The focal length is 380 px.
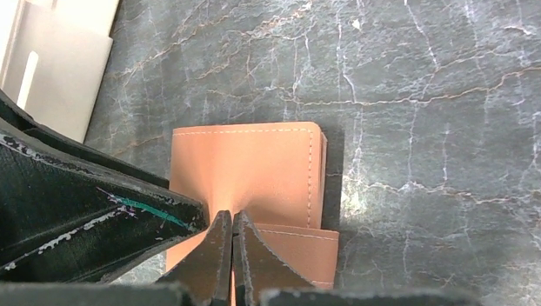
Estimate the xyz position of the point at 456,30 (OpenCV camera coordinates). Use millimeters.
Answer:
(64, -42, 137)

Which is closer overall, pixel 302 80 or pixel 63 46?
pixel 302 80

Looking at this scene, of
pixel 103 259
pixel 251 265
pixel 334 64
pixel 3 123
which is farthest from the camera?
pixel 334 64

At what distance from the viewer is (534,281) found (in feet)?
0.39

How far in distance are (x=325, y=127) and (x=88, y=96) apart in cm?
16.4

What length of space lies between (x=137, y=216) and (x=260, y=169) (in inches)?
2.05

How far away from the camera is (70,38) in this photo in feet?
0.71

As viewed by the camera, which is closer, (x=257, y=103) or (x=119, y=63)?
(x=257, y=103)

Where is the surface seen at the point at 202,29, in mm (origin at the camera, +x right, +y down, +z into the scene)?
(-36, -65, 200)

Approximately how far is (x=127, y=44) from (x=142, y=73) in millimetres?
26

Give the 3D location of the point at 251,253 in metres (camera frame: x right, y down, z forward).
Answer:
(-0.005, 0.026, 0.097)

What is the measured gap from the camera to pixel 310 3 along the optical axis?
168 mm

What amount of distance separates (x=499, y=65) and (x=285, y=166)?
0.256 ft

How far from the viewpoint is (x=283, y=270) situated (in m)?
0.09

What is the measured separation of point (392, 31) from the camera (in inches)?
5.85

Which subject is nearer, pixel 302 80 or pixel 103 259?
pixel 103 259

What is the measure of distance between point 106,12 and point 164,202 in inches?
5.86

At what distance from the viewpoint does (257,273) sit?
83 millimetres

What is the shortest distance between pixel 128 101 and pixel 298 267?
0.15m

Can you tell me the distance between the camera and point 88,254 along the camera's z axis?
0.439 feet

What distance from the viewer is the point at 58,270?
0.417 feet

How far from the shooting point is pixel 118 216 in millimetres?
139

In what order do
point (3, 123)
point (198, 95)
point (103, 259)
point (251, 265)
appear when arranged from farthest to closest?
point (198, 95), point (103, 259), point (3, 123), point (251, 265)
